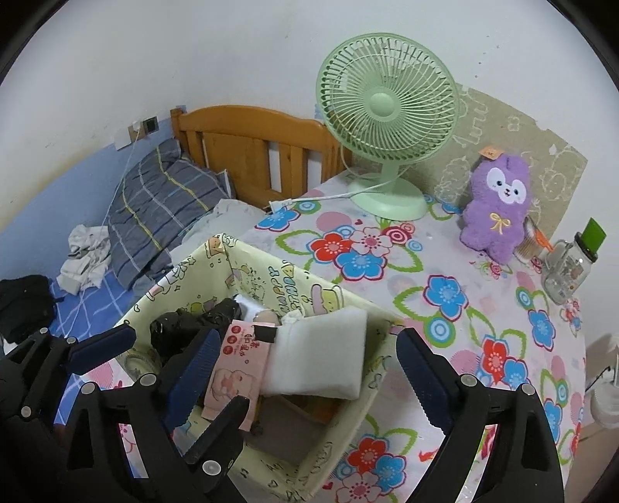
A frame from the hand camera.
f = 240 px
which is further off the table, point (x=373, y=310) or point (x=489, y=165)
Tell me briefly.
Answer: Of point (x=373, y=310) and point (x=489, y=165), point (x=489, y=165) is higher.
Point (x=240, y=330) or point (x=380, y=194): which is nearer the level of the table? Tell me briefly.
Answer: The one that's lower is point (x=380, y=194).
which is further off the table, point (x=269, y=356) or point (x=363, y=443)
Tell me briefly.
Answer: Of point (x=269, y=356) and point (x=363, y=443), point (x=269, y=356) is higher.
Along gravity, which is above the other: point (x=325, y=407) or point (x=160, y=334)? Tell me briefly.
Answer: The one that's higher is point (x=160, y=334).
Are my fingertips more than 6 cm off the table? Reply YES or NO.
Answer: YES
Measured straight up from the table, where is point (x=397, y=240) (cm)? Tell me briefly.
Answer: Measured up from the table, point (x=397, y=240) is at 0.0 cm.
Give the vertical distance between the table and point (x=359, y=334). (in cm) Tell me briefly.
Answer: Relative to the table, the height of point (x=359, y=334) is 10.0 cm.
